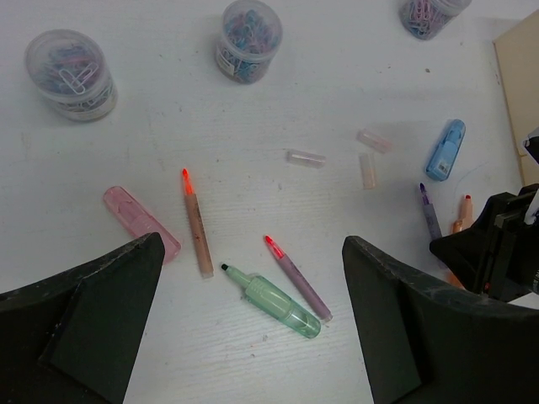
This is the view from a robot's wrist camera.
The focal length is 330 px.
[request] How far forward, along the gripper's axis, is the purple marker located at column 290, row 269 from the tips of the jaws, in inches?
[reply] About 3.0 inches along the axis.
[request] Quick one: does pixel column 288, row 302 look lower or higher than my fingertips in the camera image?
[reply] In the camera image, pixel column 288, row 302 appears lower than the fingertips.
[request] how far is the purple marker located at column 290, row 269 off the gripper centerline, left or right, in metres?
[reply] My estimate is 0.032 metres to the right.
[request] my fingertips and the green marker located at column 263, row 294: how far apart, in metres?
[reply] I'd put it at 0.177 metres.
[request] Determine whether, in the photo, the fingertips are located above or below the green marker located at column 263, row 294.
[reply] The fingertips appear above the green marker located at column 263, row 294 in the photo.
